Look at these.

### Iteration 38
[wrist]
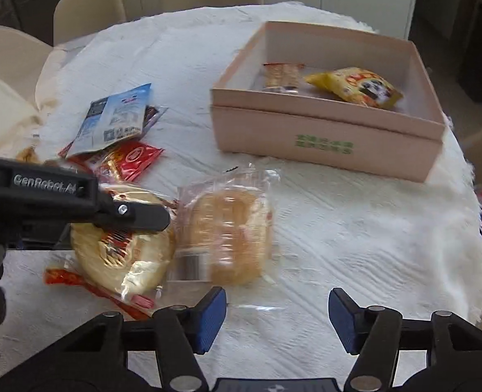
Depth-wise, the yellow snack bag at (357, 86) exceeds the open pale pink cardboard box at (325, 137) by 6 centimeters.
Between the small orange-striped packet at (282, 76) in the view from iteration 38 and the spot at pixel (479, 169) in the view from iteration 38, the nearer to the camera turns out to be the small orange-striped packet at (282, 76) in the view from iteration 38.

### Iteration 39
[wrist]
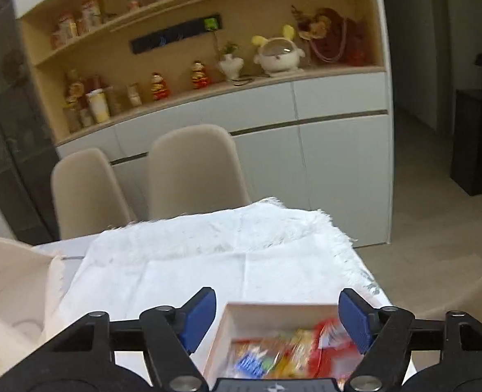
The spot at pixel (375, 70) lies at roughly 116 centimeters from the camera.
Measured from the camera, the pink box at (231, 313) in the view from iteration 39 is 42 centimeters away.
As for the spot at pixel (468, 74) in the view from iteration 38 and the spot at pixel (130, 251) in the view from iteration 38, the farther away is the spot at pixel (468, 74) in the view from iteration 38.
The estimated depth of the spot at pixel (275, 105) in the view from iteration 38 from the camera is 25 centimeters.
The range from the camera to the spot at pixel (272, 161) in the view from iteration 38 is 29 centimeters.
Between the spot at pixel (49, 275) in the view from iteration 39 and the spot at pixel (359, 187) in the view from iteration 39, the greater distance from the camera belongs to the spot at pixel (359, 187) in the view from iteration 39.
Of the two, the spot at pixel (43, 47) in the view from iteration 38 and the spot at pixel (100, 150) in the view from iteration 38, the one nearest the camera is the spot at pixel (100, 150) in the view from iteration 38.
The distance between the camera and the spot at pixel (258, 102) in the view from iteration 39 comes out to 130 centimeters.
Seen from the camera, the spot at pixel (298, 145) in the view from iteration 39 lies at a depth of 137 centimeters.
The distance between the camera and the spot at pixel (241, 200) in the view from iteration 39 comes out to 115 centimeters.
